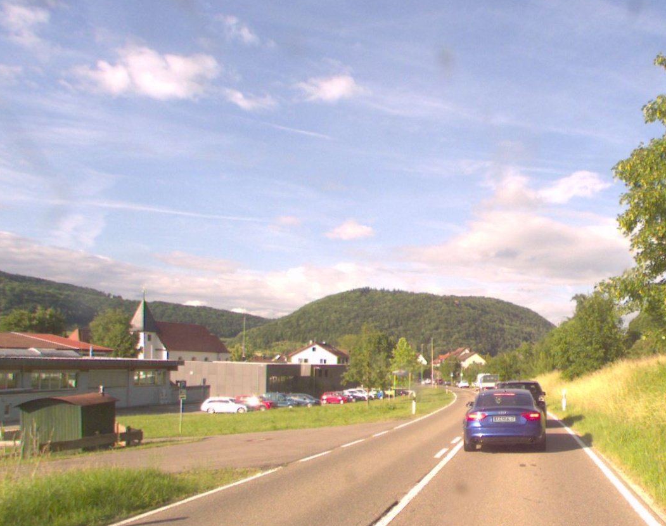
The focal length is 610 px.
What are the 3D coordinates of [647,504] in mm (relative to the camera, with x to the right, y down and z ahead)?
(3724, 2815, 6425)

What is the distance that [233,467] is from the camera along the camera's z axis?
40.7ft

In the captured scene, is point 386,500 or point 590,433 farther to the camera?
point 590,433

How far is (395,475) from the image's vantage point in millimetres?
9701

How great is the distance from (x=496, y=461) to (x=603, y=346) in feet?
131

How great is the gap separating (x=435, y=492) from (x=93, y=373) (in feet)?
204

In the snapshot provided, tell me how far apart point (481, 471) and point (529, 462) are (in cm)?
135

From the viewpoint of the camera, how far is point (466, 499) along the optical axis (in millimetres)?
7453

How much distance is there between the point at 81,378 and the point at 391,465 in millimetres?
58103

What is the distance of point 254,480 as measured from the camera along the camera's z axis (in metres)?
9.93

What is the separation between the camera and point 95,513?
7.58 meters

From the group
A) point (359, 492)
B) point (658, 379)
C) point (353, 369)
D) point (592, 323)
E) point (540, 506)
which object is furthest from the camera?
point (353, 369)

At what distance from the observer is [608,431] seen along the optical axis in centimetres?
1429

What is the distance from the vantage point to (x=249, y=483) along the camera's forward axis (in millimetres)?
9607

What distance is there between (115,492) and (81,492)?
0.45 meters

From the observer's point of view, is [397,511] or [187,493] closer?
[397,511]

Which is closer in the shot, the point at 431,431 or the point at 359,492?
the point at 359,492

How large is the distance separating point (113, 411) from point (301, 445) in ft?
40.1

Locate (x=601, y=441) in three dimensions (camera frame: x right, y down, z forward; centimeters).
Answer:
(598, 387, 1259)

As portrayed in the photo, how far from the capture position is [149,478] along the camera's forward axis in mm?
9273

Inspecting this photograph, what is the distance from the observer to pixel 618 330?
154 feet

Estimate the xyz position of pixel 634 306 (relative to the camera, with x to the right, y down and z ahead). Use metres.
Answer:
(10.02, 1.20, 19.00)

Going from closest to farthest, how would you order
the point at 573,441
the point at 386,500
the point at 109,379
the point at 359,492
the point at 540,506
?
the point at 540,506 → the point at 386,500 → the point at 359,492 → the point at 573,441 → the point at 109,379
